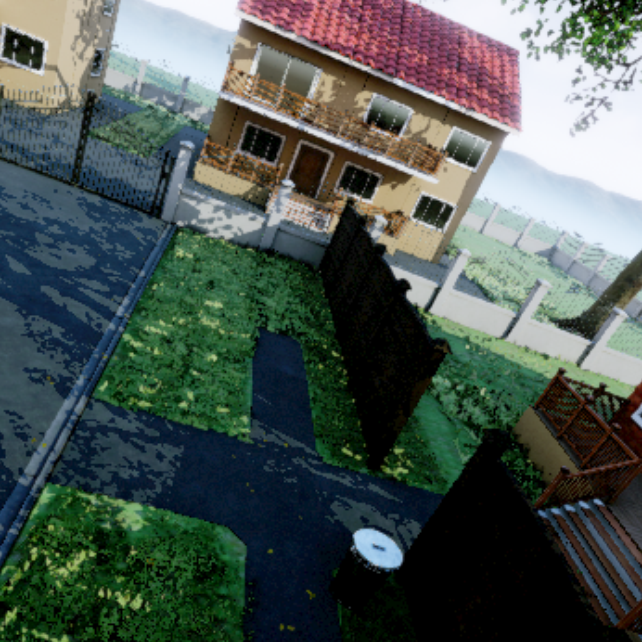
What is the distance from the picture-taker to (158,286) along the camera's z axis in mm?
14560

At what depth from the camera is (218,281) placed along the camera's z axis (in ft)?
54.3

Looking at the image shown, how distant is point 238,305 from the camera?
1537cm

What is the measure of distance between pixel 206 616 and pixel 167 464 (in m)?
2.75

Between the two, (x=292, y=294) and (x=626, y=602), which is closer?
(x=626, y=602)

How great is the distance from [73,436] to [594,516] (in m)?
9.18

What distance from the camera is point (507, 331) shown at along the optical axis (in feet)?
75.1

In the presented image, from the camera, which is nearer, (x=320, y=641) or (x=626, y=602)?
(x=320, y=641)

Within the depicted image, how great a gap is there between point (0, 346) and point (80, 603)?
18.1 ft

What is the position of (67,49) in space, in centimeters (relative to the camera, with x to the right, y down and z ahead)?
(-1173, -1219, 2835)

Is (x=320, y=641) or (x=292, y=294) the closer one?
(x=320, y=641)

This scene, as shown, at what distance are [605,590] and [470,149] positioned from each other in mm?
24414

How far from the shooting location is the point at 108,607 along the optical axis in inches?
228

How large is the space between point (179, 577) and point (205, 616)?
552 mm

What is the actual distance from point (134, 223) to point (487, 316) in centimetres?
1270

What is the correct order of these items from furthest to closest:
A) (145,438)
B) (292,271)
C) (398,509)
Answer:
1. (292,271)
2. (398,509)
3. (145,438)

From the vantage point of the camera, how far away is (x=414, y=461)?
11.3 m

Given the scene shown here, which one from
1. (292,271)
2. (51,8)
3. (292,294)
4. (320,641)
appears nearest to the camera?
(320,641)

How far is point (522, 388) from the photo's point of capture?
1825 centimetres

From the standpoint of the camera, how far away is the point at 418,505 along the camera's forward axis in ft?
32.8

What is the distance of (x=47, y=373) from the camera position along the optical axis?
30.8ft

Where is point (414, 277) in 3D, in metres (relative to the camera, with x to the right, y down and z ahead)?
(3.12, -1.32, 21.80)

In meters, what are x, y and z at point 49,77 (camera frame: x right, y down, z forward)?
(-12.33, -10.75, 27.53)
